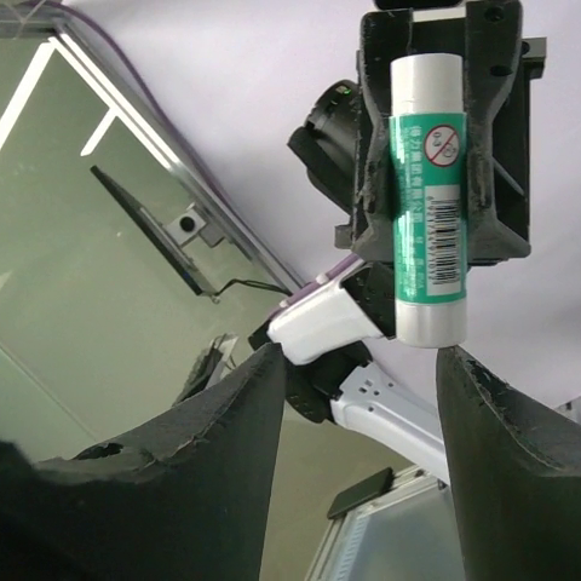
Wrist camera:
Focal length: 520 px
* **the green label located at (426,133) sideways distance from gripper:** 0.016m right
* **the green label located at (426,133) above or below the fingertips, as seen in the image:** above
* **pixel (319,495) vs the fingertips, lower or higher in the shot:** lower
